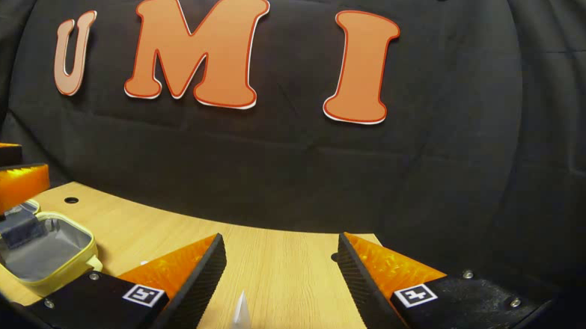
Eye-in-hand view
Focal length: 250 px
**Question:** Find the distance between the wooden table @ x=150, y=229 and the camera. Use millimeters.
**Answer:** approx. 525 mm

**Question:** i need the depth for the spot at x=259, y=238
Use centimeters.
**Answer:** approx. 60.7 cm

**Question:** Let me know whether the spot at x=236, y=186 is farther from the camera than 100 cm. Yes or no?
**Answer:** no

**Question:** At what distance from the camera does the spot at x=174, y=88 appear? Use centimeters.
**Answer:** approx. 48.0 cm

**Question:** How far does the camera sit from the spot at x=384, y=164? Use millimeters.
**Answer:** approx. 579 mm

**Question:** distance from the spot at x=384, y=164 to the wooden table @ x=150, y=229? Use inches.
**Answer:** approx. 24.9 in

